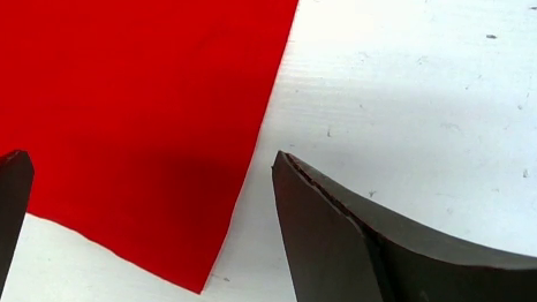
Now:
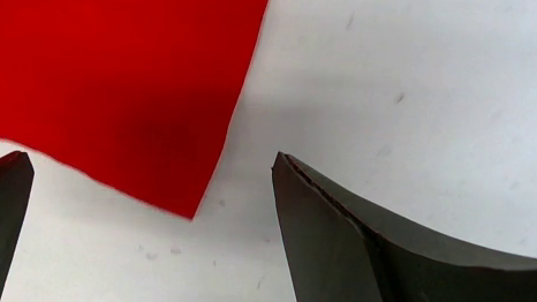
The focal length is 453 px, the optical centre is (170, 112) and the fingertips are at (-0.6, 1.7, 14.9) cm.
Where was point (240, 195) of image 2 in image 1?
[243, 274]
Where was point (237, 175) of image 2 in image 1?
[242, 255]
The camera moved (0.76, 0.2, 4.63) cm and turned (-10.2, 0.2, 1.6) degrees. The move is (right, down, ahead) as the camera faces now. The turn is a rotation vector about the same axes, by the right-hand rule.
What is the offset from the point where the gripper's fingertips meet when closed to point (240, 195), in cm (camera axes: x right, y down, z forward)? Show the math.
In image 1: (243, 274)
Lens distortion: small
Without the rotation = (243, 274) rotated by (10.2, -0.2, -1.6) degrees = (241, 186)
Parallax in y = 186 - 195 = -9 px, too small to triangulate
Estimated depth: about 23.2 cm
Right of the camera = (x - centre x) * depth / focal length = (240 - 170) * 23.2 / 453 = 3.6 cm
Down from the camera = (y - centre y) * depth / focal length = (195 - 112) * 23.2 / 453 = 4.3 cm
Offset = (right, down, depth) - fingertips = (3.6, 4.3, 23.2) - (-0.6, 1.7, 14.9) = (4.2, 2.6, 8.3) cm
Is that point where the fingertips would close? no
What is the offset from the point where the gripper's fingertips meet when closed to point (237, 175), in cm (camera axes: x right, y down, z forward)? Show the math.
In image 1: (242, 255)
Lens distortion: small
Without the rotation = (242, 255) rotated by (10.2, -0.2, -1.6) degrees = (240, 168)
Parallax in y = 168 - 175 = -7 px, too small to triangulate
Estimated depth: about 22.8 cm
Right of the camera = (x - centre x) * depth / focal length = (237 - 170) * 22.8 / 453 = 3.4 cm
Down from the camera = (y - centre y) * depth / focal length = (175 - 112) * 22.8 / 453 = 3.2 cm
Offset = (right, down, depth) - fingertips = (3.4, 3.2, 22.8) - (-0.6, 1.7, 14.9) = (4.0, 1.5, 7.9) cm
Is that point where the fingertips would close? no
